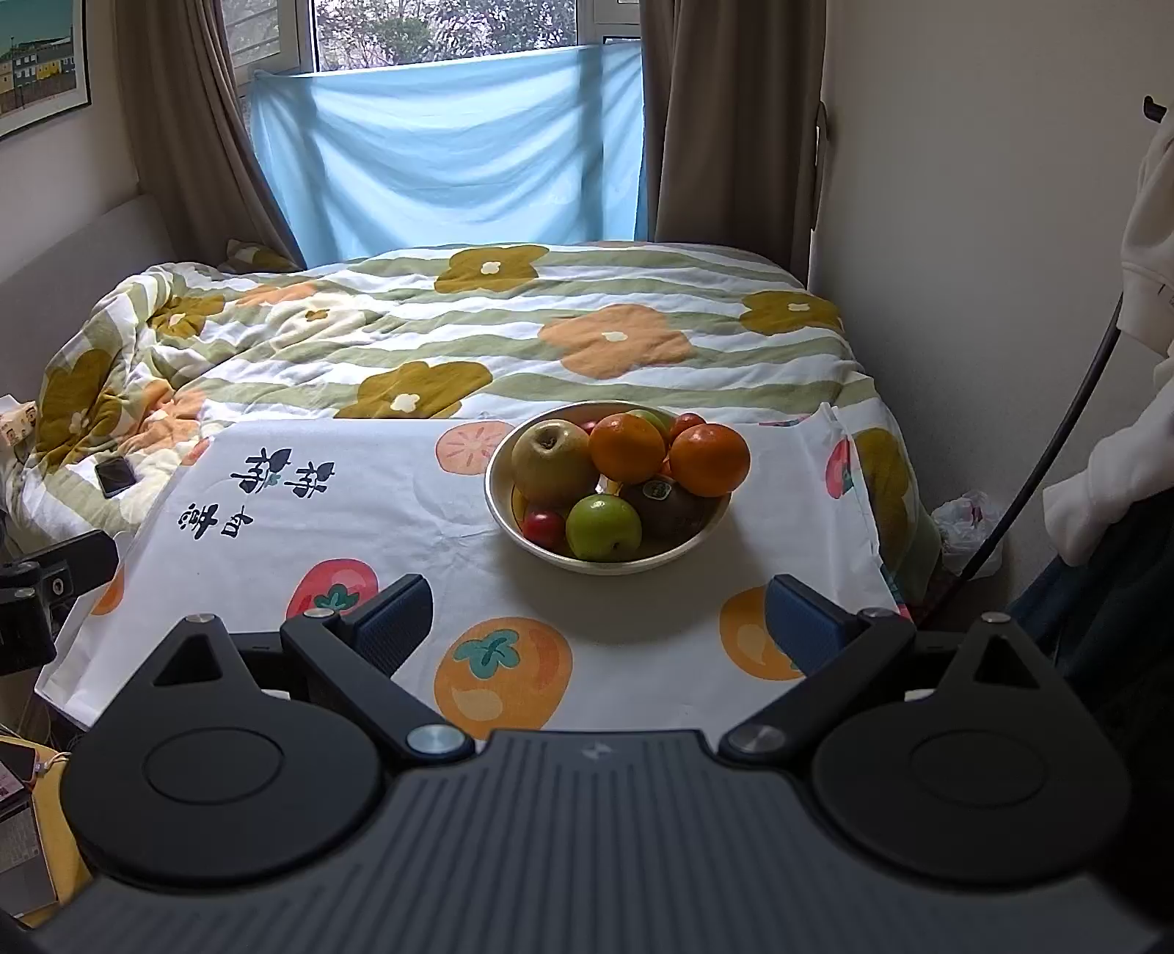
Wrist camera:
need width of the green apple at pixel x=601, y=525 The physical width of the green apple at pixel x=601, y=525 comes out to 5.3 centimetres.
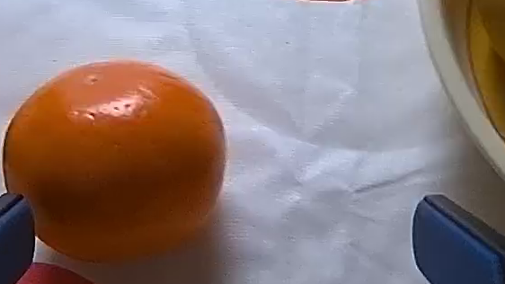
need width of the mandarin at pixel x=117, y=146 The physical width of the mandarin at pixel x=117, y=146 comes out to 6.0 centimetres.
